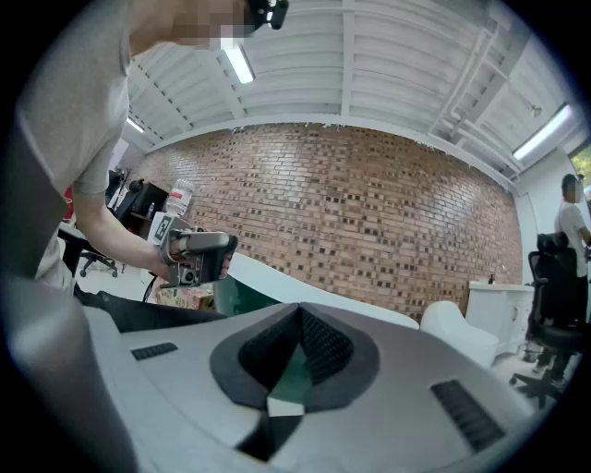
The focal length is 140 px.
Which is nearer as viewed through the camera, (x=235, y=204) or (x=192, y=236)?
(x=192, y=236)

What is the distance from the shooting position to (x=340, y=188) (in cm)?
123.8

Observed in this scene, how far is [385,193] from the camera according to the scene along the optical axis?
1158 mm

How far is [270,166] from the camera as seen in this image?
1411 mm

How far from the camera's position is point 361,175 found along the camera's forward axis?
1.232m

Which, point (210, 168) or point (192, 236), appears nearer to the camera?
point (192, 236)

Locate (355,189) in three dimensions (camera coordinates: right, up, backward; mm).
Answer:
(542, 427, -1213)

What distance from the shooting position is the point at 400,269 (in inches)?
39.66

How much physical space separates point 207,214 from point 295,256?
1.117 m

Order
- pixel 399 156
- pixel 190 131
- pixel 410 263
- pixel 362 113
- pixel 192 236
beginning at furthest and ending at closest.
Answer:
pixel 190 131
pixel 362 113
pixel 399 156
pixel 410 263
pixel 192 236

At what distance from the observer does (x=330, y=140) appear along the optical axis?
1.373m

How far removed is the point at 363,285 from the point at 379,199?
78.9cm

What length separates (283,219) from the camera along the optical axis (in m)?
1.263

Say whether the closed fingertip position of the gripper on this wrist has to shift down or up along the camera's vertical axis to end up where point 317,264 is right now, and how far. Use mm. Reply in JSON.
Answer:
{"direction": "down", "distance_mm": 190}

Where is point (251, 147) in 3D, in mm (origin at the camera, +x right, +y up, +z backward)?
(-565, 1100, -1525)

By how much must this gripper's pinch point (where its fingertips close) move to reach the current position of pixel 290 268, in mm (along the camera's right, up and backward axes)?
(-49, -228, -1061)

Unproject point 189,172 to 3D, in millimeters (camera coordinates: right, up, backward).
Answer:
(-1567, 925, -1640)

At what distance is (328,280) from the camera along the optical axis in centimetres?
110.0

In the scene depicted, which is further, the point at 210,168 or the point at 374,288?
the point at 210,168

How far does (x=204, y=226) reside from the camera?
1.389 m

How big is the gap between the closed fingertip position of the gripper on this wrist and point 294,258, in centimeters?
108.2

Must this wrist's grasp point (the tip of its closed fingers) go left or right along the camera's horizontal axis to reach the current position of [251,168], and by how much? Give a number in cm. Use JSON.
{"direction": "left", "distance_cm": 50.5}

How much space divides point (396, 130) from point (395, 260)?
1.580m

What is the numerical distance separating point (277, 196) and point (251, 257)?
63.0 centimetres

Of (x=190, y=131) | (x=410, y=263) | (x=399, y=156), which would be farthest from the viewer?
(x=190, y=131)

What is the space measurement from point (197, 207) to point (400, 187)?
2250 millimetres

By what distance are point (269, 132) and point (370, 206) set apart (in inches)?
60.00
